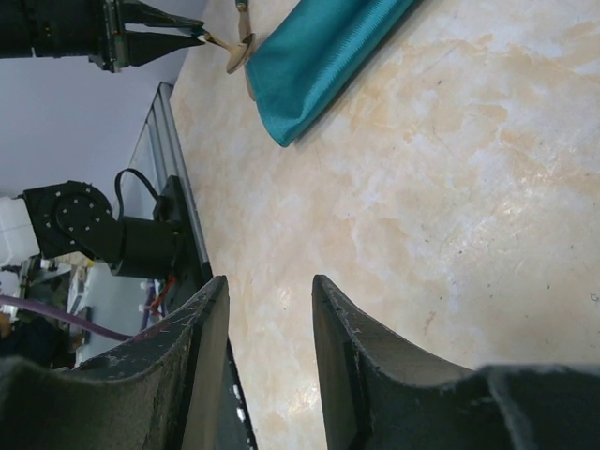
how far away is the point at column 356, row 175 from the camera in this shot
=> 23.9 centimeters
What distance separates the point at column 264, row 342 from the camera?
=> 29.0 centimeters
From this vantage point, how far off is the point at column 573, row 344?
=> 14.1 centimeters
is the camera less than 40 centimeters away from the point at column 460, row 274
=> yes
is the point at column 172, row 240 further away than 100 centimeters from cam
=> no
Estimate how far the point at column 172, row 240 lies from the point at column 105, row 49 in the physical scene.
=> 19.4 centimeters
